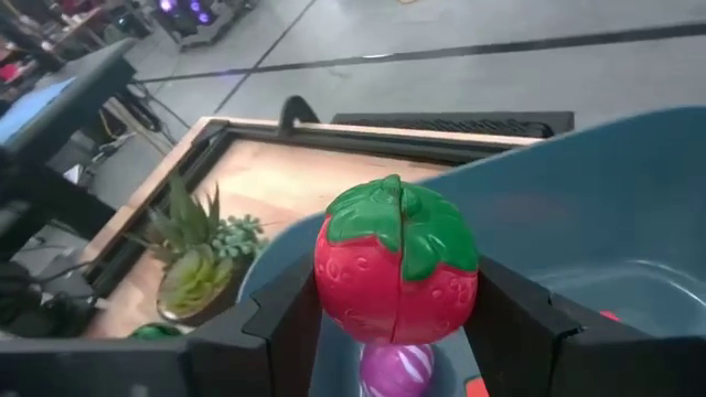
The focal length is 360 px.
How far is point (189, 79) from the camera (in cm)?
379.7
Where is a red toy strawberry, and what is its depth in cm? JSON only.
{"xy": [394, 263], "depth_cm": 7.8}
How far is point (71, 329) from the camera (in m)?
0.460
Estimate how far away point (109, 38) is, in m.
4.890
